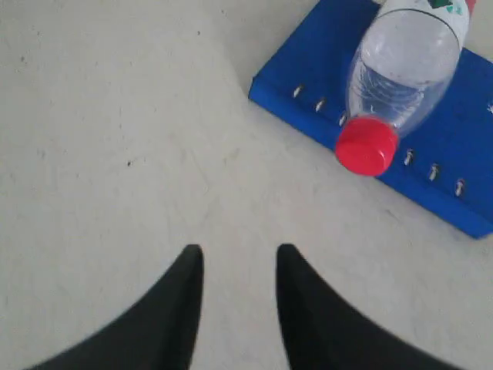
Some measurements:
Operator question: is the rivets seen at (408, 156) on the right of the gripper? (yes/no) Yes
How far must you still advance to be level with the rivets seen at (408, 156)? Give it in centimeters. Roughly 14.9 centimeters
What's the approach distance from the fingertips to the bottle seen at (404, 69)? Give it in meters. Roughly 0.154 meters
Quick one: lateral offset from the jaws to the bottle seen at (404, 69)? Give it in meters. Right: 0.106 meters
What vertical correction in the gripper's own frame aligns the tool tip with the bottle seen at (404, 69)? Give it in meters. Up: 0.046 meters
